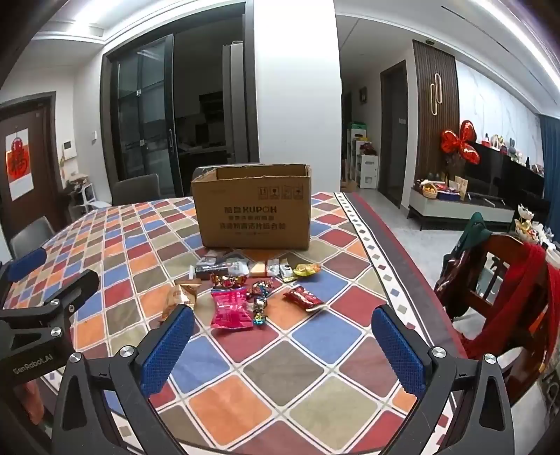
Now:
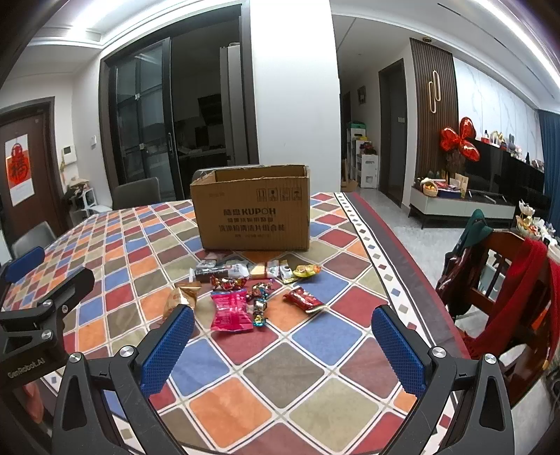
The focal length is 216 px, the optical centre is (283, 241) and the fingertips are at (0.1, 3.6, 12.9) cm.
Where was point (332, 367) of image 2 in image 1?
[332, 365]
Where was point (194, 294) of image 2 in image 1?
[194, 291]
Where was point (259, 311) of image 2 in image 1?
[259, 309]
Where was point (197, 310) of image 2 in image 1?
[197, 308]
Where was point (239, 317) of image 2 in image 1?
[240, 315]
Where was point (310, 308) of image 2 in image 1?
[310, 307]
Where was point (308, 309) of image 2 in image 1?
[308, 307]
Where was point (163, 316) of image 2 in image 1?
[162, 313]
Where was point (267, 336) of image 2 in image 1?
[267, 334]
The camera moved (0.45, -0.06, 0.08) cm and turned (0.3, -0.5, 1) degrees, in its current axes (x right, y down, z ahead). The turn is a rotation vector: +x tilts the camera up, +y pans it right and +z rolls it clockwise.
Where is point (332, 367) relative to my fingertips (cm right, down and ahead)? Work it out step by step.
Match in image 1: (332, 365)
Lens distortion: too large to triangulate
Depth by eye ≈ 21.1 cm
Right of the camera ≈ 5.6 cm
Down from the camera ≈ 14.4 cm
From the fingertips = (right, down, depth) - fingertips = (5.6, 14.4, 21.1) - (0.1, 3.6, 12.9) = (5.5, 10.8, 8.2) cm
Between the fingers? no
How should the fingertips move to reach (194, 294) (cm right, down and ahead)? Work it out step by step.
Match in image 1: (194, 291)
Lens distortion: small
Corrected for the turn = (194, 291) rotated by (-0.3, 0.5, -1) degrees = (197, 294)
Disparity in x = 197 - 194 = 3 px, too small to triangulate
Depth by eye ≈ 29.7 cm
Right of the camera ≈ -13.3 cm
Down from the camera ≈ 7.9 cm
From the fingertips = (right, down, depth) - fingertips = (-13.3, 7.9, 29.7) - (0.1, 3.6, 12.9) = (-13.4, 4.3, 16.8) cm
Between the fingers? no
